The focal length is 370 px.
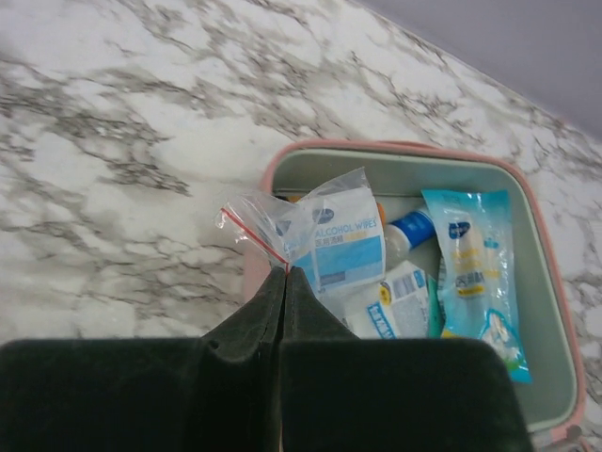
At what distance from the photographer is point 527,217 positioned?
1.092 ft

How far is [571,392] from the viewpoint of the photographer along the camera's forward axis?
0.288m

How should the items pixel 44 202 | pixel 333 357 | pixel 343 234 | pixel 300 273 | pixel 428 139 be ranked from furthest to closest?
pixel 428 139 > pixel 44 202 > pixel 343 234 > pixel 300 273 > pixel 333 357

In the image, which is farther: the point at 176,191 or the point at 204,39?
the point at 204,39

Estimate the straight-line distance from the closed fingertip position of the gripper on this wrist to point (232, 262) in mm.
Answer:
174

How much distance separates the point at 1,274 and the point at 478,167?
38.9cm

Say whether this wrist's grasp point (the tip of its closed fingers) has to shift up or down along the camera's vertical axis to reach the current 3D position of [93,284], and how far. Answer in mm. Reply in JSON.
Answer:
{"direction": "down", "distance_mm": 23}

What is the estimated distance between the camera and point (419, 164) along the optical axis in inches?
12.30

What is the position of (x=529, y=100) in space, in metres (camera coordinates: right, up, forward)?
(0.320, 0.181, 0.518)

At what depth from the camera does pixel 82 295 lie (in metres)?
0.271

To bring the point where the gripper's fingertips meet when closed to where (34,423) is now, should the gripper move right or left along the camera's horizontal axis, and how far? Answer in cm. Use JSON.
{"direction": "left", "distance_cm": 1.6}

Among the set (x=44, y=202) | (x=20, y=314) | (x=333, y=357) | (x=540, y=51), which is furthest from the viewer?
(x=540, y=51)

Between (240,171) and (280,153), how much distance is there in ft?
0.292

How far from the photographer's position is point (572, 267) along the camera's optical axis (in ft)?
1.447

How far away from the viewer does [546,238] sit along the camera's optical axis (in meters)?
0.325

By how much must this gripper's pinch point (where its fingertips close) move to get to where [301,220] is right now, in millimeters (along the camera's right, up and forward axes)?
(5, 23, 18)

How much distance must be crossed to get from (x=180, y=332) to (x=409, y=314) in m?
0.183

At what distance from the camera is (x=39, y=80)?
308 mm

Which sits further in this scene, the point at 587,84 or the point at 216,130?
the point at 587,84

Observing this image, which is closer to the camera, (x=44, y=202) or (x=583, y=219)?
(x=44, y=202)

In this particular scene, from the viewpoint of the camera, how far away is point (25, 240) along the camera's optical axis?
0.270 metres

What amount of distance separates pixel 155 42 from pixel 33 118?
0.430ft

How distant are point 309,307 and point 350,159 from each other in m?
0.210

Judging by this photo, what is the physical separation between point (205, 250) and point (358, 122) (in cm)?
21.7

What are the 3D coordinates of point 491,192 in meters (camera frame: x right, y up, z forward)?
(0.185, 0.035, 0.361)

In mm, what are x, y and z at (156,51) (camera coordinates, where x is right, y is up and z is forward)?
(-141, 170, 352)

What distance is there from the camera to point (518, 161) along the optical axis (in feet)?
1.537
